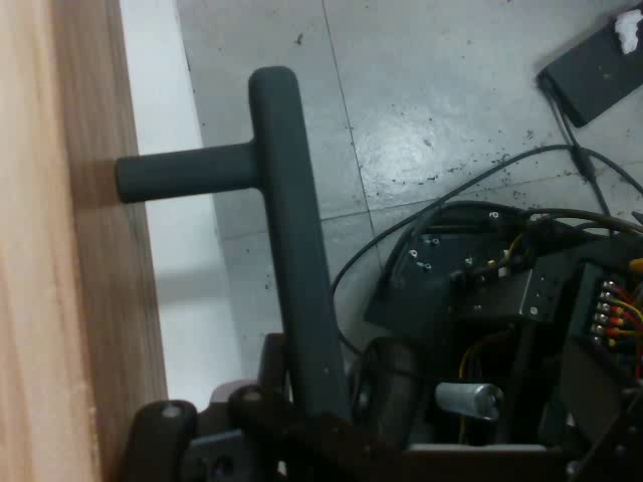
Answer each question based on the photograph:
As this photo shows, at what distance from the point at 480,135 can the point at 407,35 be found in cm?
18.3

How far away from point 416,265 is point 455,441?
0.632ft

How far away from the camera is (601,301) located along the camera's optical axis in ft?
1.706

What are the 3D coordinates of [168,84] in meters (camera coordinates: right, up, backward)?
(-0.063, 0.064, -0.250)

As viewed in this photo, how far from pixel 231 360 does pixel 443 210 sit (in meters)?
0.484

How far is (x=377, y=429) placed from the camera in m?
0.642

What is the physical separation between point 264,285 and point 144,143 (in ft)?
1.918

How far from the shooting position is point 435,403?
2.215 ft

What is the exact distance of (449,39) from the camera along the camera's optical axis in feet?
2.996

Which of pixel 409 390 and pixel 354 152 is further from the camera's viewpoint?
pixel 354 152

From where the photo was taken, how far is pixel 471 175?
88.0 cm

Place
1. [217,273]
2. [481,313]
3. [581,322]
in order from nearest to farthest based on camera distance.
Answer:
[217,273] < [581,322] < [481,313]

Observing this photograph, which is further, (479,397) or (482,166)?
(482,166)

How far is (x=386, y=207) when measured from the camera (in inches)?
33.61

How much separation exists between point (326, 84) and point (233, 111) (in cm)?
13.9

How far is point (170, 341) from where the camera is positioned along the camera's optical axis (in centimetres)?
23.9

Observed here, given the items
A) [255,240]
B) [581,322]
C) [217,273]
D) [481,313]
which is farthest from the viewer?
[255,240]

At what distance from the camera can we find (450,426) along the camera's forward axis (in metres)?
0.660

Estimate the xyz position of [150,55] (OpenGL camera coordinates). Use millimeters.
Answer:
(-71, 76, -252)

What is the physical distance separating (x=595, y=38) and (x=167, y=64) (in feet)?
2.789

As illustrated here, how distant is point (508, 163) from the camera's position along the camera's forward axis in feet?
2.917

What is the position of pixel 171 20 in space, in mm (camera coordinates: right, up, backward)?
(-63, 91, -254)
